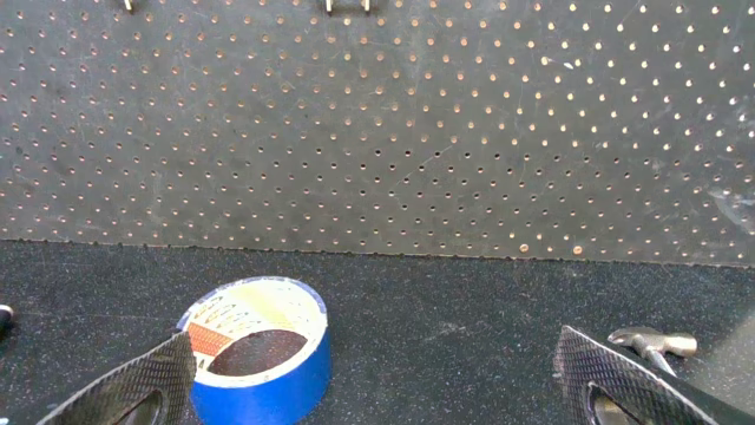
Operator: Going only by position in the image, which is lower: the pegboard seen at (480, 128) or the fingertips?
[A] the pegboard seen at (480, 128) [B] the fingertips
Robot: [B]
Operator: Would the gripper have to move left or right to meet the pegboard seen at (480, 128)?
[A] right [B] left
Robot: [A]
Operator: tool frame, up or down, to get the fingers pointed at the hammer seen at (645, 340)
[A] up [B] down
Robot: [B]
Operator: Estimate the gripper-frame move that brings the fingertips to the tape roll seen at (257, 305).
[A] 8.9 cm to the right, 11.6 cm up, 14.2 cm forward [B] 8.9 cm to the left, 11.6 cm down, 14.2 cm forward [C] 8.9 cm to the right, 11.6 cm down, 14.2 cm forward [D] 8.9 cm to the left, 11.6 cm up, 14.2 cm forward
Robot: [B]
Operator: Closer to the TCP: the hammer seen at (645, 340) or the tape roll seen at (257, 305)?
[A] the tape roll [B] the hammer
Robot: [A]
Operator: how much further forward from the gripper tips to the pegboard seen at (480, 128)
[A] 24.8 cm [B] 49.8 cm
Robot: [A]
